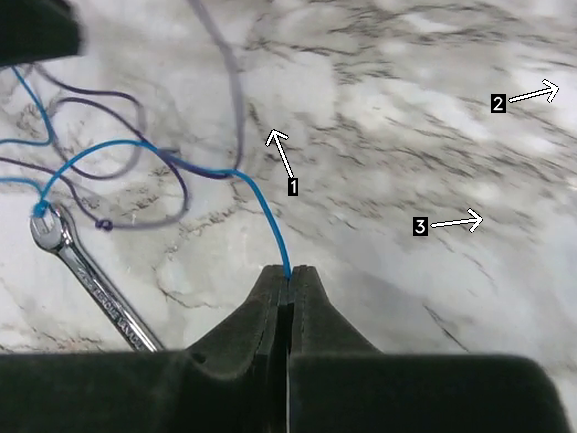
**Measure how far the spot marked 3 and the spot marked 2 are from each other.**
about 5.4 cm

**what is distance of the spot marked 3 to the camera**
about 16.1 cm

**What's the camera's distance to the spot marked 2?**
about 14.9 cm

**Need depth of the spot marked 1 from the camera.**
about 18.8 cm

